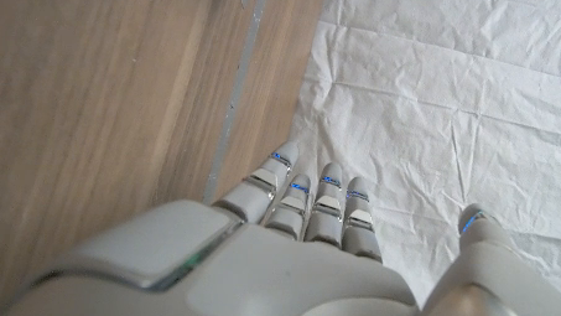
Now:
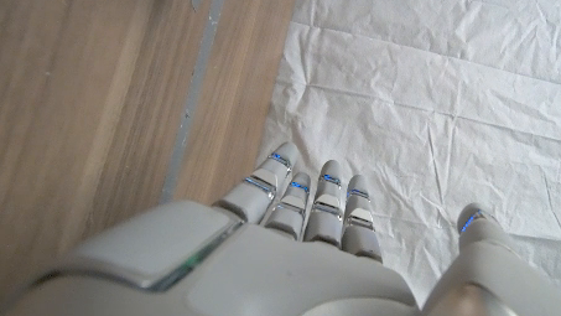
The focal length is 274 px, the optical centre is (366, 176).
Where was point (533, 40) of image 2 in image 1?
[560, 38]
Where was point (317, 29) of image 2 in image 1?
[344, 28]
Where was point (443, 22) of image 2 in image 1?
[469, 21]
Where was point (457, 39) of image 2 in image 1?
[482, 37]
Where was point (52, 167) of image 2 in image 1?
[132, 145]
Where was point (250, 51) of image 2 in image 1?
[284, 48]
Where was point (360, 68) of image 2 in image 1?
[385, 66]
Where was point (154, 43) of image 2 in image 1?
[211, 37]
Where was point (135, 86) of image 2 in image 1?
[195, 75]
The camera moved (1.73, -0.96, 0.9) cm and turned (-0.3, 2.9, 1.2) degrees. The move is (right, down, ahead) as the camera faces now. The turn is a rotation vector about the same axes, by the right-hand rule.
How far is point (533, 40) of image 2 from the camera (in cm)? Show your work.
Same point in image 1: (560, 38)
Lens distortion: small, but non-square pixels can throw off triangulation
Estimated depth ≈ 59.3 cm
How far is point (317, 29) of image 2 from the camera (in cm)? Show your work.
Same point in image 1: (344, 28)
Lens distortion: small, but non-square pixels can throw off triangulation
Estimated depth ≈ 52.7 cm
